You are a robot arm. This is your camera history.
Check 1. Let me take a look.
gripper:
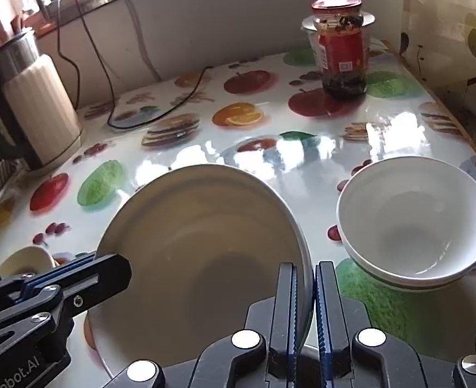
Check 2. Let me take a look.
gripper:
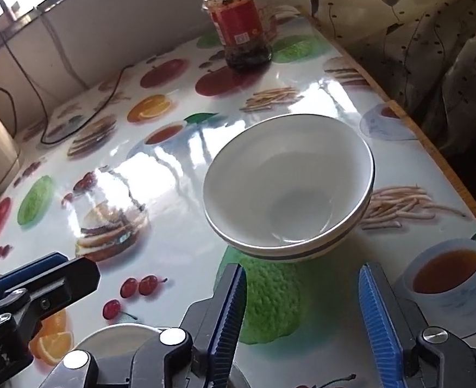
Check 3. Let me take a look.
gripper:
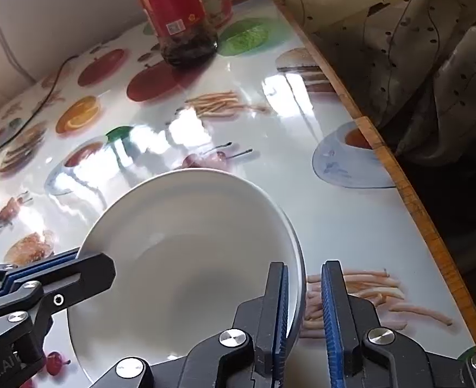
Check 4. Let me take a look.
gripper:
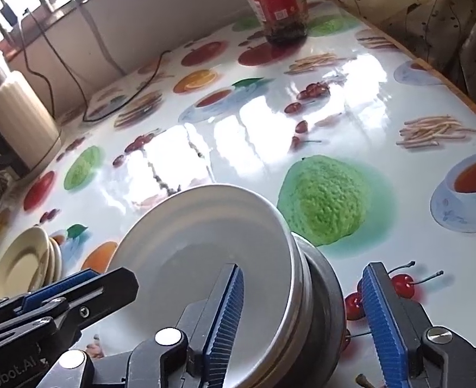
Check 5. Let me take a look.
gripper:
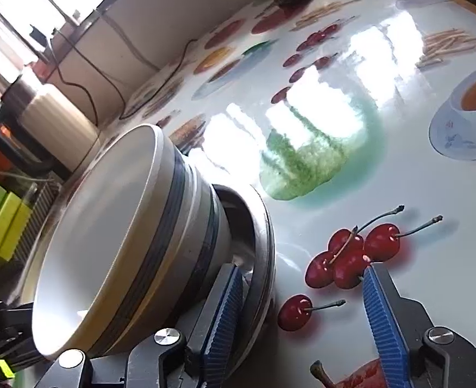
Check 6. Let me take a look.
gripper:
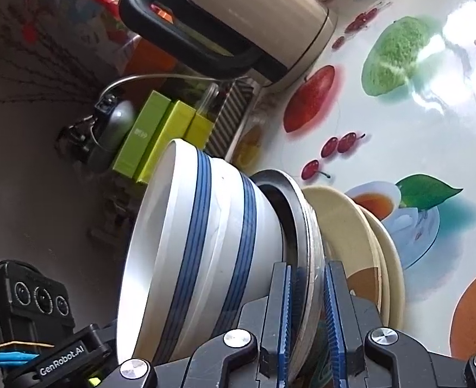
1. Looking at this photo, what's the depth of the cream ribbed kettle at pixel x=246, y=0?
34 centimetres.
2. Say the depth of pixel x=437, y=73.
18 centimetres.
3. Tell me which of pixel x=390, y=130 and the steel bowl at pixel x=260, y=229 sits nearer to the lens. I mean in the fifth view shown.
The steel bowl at pixel x=260, y=229.
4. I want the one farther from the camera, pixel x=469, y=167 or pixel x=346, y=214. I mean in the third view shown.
Pixel x=469, y=167.
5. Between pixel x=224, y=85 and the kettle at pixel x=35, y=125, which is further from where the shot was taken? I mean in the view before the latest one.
The kettle at pixel x=35, y=125.
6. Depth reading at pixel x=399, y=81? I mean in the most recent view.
21 centimetres.
